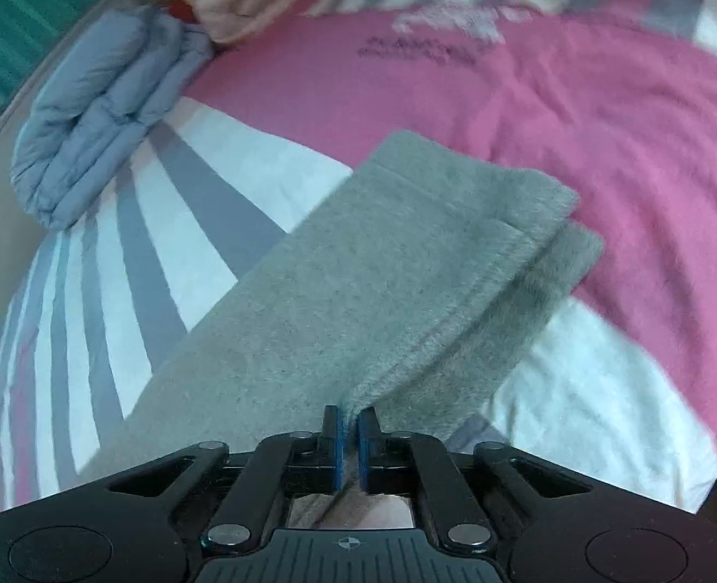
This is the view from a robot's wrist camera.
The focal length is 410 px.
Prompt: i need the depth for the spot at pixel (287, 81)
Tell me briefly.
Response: I'd estimate 459 millimeters.

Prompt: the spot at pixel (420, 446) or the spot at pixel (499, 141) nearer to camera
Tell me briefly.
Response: The spot at pixel (420, 446) is in front.

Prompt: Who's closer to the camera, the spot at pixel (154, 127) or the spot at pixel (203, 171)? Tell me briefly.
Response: I'd say the spot at pixel (203, 171).

